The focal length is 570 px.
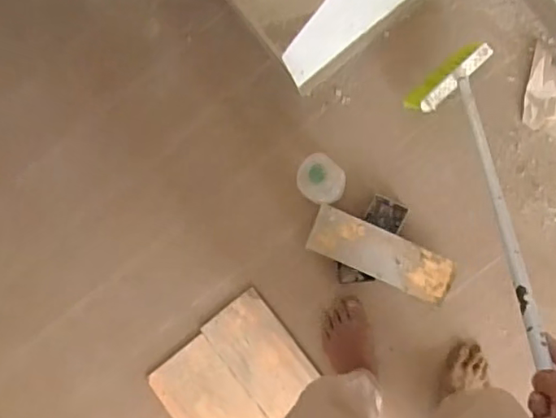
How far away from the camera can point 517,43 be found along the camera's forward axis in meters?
1.099

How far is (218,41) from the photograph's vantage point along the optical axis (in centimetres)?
113.2

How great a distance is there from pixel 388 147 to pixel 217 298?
0.462 meters

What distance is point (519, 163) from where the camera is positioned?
109.0 cm

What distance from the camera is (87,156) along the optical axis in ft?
4.110

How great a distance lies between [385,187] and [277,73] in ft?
1.027

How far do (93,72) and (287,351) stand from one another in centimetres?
72.1

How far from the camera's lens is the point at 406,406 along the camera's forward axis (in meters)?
1.128

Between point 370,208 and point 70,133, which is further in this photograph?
point 70,133

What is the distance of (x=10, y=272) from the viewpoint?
51.10 inches

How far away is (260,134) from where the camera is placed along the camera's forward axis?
114.0 cm

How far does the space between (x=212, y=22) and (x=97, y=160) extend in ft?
1.264

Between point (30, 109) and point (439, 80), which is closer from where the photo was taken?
point (439, 80)

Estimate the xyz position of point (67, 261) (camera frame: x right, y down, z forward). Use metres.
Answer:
(-0.466, 0.116, 1.274)

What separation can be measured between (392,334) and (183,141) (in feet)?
1.879

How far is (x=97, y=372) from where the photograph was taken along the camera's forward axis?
1.233 meters

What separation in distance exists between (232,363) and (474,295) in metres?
0.500

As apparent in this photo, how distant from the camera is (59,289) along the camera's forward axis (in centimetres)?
127.5

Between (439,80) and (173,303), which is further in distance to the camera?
(173,303)

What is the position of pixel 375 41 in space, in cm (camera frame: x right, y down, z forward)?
(19.1, -32.7, 111.9)

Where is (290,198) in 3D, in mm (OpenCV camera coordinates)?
(25, -20, 1152)
